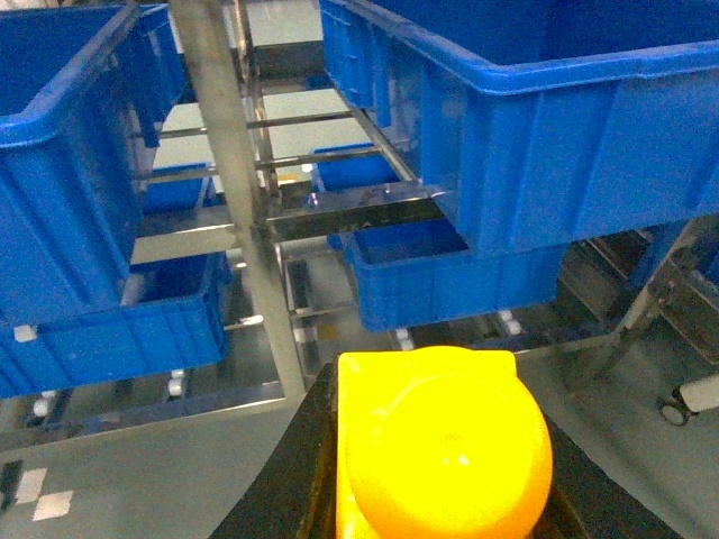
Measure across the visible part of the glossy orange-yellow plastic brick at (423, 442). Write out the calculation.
Physical size ≈ 3.1 cm
Edge pixels: (337, 442), (549, 442)
Size in pixels = 549 - 337 = 212 px
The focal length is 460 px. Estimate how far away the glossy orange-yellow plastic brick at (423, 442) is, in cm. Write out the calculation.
Distance = focal length · physical size / size in pixels = 460 · 3.1 / 212 = 6.7 cm
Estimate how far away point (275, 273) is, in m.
0.582
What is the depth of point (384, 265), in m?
0.806
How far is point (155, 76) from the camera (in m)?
0.715
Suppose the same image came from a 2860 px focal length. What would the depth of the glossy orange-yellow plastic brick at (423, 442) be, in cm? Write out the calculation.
Distance = focal length · physical size / size in pixels = 2860 · 3.1 / 212 = 41.8 cm
